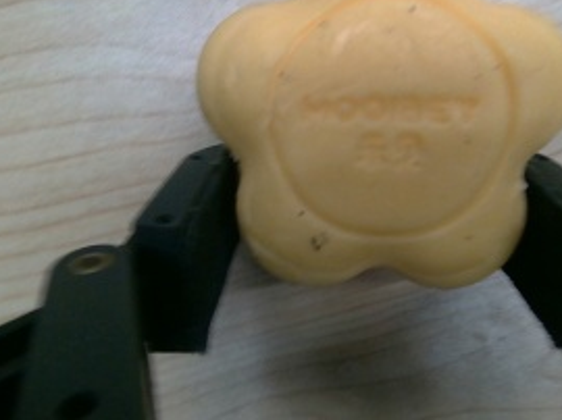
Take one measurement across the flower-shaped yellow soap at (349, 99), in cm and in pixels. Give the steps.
Real span ≈ 5.5 cm
Edges: (238, 12), (519, 233)
Span in pixels = √((519 − 238)² + (233 − 12)²) = 357 px
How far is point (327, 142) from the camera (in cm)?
6.4
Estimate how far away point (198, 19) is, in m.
0.104
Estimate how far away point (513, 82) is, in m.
0.063
